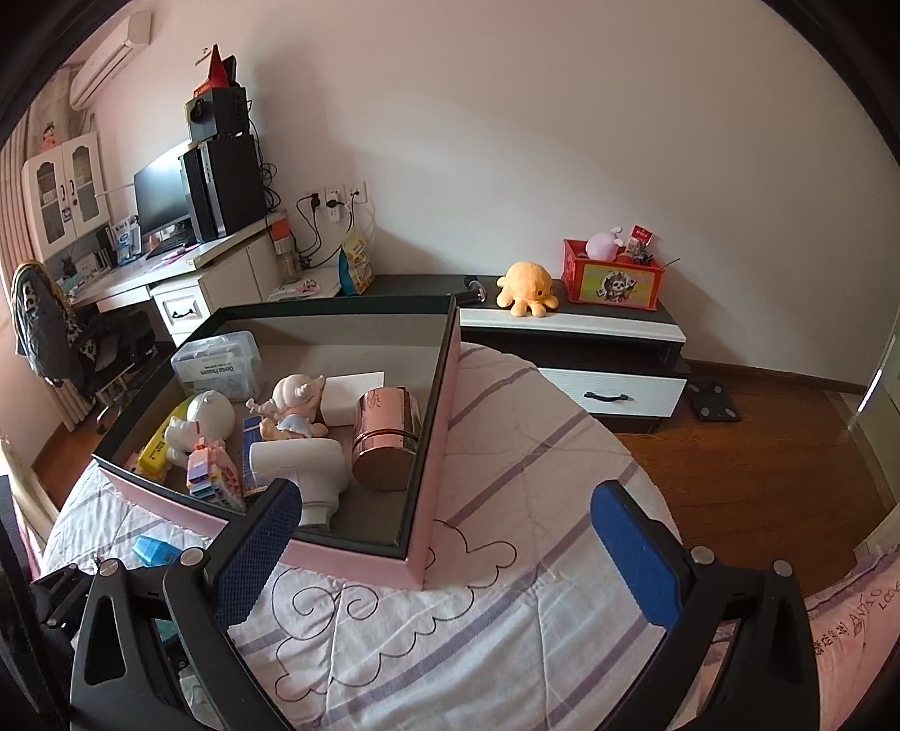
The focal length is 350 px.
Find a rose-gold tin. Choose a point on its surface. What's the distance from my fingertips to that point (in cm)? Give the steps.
Where the fingertips would meet: pixel (446, 481), depth ~ 12.9 cm
Rose-gold tin: pixel (388, 422), depth ~ 20.1 cm
Ahead = object depth - fingertip depth = 20.1 - 12.9 = 7.2 cm
Right of the fingertips ~ -3.3 cm
Down from the fingertips ~ -1.5 cm
Distance = sqrt(ahead**2 + right**2 + down**2) = sqrt(7.2**2 + (-3.3)**2 + (-1.5)**2) = 8.1 cm
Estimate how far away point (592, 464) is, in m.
0.219
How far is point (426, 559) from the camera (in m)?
0.177
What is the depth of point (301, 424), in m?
0.233
